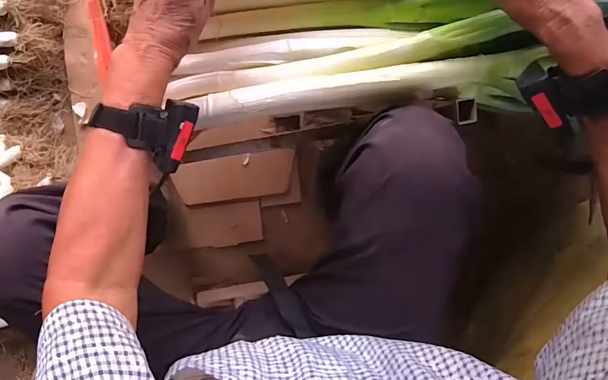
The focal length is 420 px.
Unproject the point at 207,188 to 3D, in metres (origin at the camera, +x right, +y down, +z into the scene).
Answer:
(-0.185, -0.001, 0.799)

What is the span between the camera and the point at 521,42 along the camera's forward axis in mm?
407

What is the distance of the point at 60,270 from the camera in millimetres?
294

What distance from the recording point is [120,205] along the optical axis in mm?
319

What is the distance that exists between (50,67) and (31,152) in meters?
0.166

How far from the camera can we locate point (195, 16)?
344 millimetres

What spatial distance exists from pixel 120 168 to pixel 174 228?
49.8 centimetres

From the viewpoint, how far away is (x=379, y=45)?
0.405m

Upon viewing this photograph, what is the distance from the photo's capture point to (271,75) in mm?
421

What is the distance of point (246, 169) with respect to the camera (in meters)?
0.808

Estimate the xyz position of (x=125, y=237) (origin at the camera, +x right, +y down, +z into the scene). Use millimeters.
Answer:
(-144, 41, 320)

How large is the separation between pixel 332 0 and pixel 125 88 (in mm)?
245

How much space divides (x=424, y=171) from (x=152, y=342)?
1.184ft

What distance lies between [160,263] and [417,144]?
62.3 cm

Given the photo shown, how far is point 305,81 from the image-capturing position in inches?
16.30

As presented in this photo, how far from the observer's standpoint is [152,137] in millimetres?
375

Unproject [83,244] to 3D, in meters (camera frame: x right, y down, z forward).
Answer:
(-0.172, 0.047, 0.299)
